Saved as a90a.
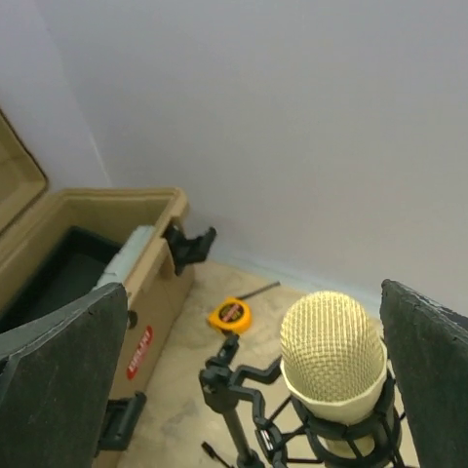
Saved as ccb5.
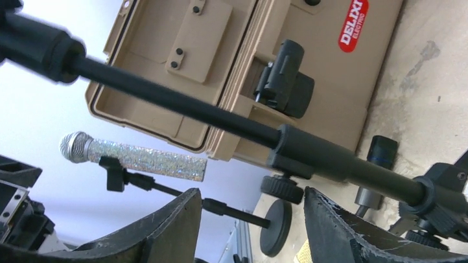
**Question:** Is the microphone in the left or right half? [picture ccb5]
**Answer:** left

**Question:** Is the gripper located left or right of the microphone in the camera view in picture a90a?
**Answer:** left

